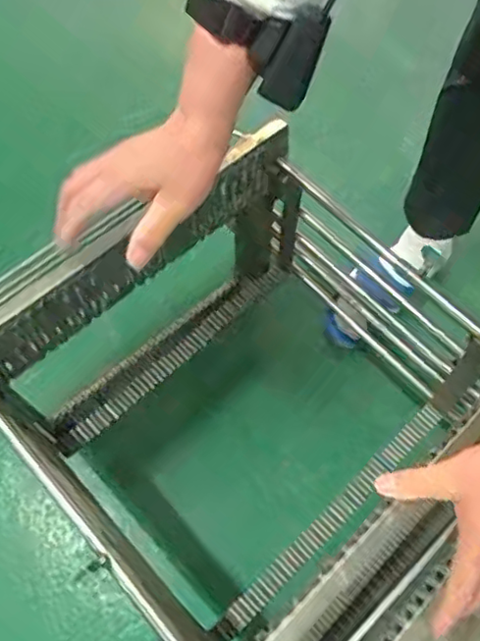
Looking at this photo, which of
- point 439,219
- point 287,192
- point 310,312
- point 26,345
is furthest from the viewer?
point 310,312

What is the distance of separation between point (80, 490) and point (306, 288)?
491 mm

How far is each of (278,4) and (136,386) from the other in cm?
49.3

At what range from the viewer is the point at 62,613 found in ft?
2.847

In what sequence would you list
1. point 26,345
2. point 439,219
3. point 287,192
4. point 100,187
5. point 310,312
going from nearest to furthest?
point 100,187 → point 26,345 → point 287,192 → point 439,219 → point 310,312

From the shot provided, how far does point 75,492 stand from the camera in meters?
0.651

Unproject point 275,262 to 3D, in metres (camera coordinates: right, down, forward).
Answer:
(0.049, -0.076, 0.813)

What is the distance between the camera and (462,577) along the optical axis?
1.506ft

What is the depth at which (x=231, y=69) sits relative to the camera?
481 millimetres

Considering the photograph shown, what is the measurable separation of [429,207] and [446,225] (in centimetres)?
3.9

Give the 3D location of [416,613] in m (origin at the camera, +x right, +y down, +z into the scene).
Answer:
(0.149, 0.245, 0.500)

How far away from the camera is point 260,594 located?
2.198ft

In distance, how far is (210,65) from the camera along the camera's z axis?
1.584 feet

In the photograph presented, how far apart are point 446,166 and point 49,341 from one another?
54.5cm

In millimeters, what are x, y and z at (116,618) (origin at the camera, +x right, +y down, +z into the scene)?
(-165, 408, 853)

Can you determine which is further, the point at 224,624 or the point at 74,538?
the point at 74,538

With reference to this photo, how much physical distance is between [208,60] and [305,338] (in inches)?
22.13

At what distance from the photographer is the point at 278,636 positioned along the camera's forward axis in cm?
44.4

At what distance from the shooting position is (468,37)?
0.648 m

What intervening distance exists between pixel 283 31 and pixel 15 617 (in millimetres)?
865

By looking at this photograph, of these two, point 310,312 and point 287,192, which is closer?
point 287,192

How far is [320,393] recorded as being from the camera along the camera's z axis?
95.5cm

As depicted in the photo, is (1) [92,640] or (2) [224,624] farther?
(1) [92,640]
